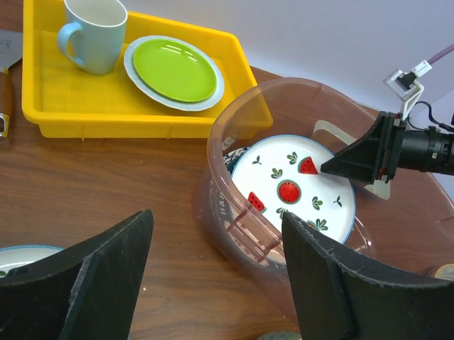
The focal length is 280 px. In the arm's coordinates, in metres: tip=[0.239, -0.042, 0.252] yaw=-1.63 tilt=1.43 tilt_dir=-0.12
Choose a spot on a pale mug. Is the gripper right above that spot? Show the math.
Pale mug: at (95, 28)
Spot straight below the gripper: (143, 291)
Offset right in the image ≈ -0.135 m
Offset up in the image ≈ 0.312 m
Image right, in the arm's axes = (cos(yaw), sin(yaw)) = (cos(-1.63), sin(-1.63)) = (-0.059, -0.998)
Image up, in the arm's axes = (-sin(yaw), cos(yaw)) = (0.998, -0.059)
Move = offset right · image right + offset up · image up = -0.135 · (-0.059, -0.998) + 0.312 · (0.998, -0.059) = (0.319, 0.116) m
New position = tip + move = (0.239, -0.042) + (0.319, 0.116) = (0.558, 0.074) m
Distance to move = √(0.319² + 0.116²) = 0.339 m
Lined up (within 0.02 m)? 0.339 ≥ 0.02, so no
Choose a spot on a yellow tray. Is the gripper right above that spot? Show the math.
Yellow tray: at (72, 103)
Spot straight below the gripper: (143, 291)
Offset right in the image ≈ -0.151 m
Offset up in the image ≈ 0.253 m
Image right, in the arm's axes = (cos(yaw), sin(yaw)) = (cos(-1.63), sin(-1.63)) = (-0.059, -0.998)
Image up, in the arm's axes = (-sin(yaw), cos(yaw)) = (0.998, -0.059)
Move = offset right · image right + offset up · image up = -0.151 · (-0.059, -0.998) + 0.253 · (0.998, -0.059) = (0.261, 0.136) m
New position = tip + move = (0.239, -0.042) + (0.261, 0.136) = (0.500, 0.094) m
Distance to move = √(0.261² + 0.136²) = 0.294 m
Lined up (within 0.02 m)? 0.294 ≥ 0.02, so no
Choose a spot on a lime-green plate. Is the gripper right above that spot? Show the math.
Lime-green plate: at (167, 65)
Spot straight below the gripper: (143, 291)
Offset right in the image ≈ -0.027 m (as if seen from straight overhead; perspective puts the point's pixel right of the landing spot)
Offset up in the image ≈ 0.368 m
Image right, in the arm's axes = (cos(yaw), sin(yaw)) = (cos(-1.63), sin(-1.63)) = (-0.059, -0.998)
Image up, in the arm's axes = (-sin(yaw), cos(yaw)) = (0.998, -0.059)
Move = offset right · image right + offset up · image up = -0.027 · (-0.059, -0.998) + 0.368 · (0.998, -0.059) = (0.369, 0.005) m
New position = tip + move = (0.239, -0.042) + (0.369, 0.005) = (0.608, -0.037) m
Distance to move = √(0.369² + 0.005²) = 0.369 m
Lined up (within 0.02 m)? 0.369 ≥ 0.02, so no
